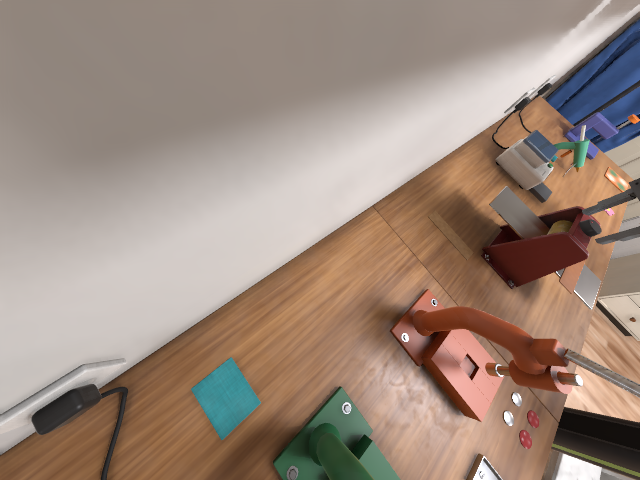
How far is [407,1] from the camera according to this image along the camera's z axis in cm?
11.1

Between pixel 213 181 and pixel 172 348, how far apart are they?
373 millimetres

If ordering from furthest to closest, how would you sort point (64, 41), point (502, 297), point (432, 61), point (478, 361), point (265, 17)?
1. point (502, 297)
2. point (478, 361)
3. point (432, 61)
4. point (265, 17)
5. point (64, 41)

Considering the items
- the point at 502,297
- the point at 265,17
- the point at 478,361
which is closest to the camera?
the point at 265,17

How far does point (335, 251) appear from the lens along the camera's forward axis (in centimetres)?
52.7

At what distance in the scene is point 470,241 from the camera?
0.662 meters

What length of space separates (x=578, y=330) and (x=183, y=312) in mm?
990

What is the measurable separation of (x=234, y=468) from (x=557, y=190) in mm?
1341

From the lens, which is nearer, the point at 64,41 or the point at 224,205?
the point at 64,41

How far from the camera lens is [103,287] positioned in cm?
14.1

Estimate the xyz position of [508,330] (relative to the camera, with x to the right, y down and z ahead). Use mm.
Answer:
(289, 139, 347)

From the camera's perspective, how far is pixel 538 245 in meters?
0.549

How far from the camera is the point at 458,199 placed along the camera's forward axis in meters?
0.721

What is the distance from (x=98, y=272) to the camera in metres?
0.127

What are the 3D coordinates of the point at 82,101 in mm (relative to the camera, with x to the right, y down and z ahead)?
(-67, -39, 64)

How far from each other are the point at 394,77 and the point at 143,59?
15.4 centimetres

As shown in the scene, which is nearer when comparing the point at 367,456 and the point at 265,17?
the point at 265,17

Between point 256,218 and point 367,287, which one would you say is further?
point 367,287

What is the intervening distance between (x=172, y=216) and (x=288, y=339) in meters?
0.360

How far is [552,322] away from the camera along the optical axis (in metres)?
0.627

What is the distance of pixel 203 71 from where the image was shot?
7.8 cm

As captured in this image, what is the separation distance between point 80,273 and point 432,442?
58.3cm

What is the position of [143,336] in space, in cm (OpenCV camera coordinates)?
(-21.3, 11.7, 27.3)
